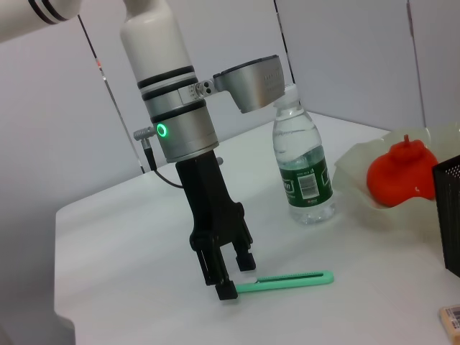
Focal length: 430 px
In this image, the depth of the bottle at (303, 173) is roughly 0.531 meters.
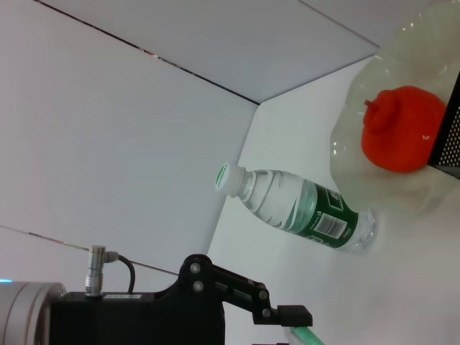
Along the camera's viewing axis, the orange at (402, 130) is 0.423 meters out.
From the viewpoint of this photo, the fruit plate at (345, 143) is 0.495 meters away.
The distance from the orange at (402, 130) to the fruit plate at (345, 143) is 0.081 meters.
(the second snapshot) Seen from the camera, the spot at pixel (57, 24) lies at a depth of 0.819 meters.
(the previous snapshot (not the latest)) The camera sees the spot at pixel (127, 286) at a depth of 0.560 meters.
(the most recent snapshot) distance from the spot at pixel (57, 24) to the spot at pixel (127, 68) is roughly 0.143 meters
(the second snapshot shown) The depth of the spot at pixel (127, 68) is 0.863 meters.
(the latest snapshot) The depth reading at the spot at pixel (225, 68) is 0.825 meters.
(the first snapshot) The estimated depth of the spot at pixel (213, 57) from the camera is 0.959 meters.
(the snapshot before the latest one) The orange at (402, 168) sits 0.526 meters from the camera.
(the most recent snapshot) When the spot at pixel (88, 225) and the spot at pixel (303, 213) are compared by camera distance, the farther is the spot at pixel (88, 225).
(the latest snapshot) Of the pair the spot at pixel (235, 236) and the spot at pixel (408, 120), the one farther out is the spot at pixel (235, 236).
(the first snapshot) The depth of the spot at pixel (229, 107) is 1.004 meters.
